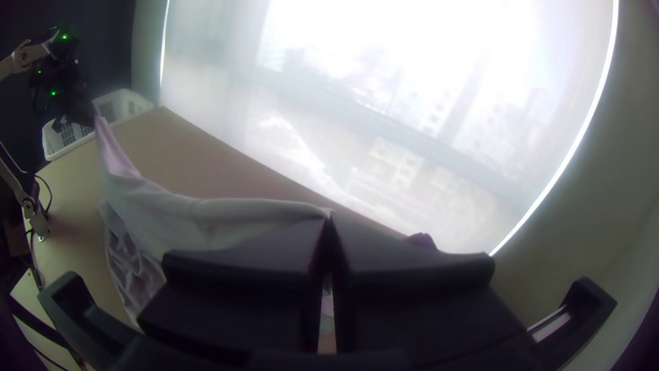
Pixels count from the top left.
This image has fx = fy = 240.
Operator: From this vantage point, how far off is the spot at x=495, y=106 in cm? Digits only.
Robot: 56.3
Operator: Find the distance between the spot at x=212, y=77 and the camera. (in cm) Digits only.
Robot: 90.5
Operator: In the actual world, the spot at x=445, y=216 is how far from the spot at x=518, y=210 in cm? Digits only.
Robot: 29.5
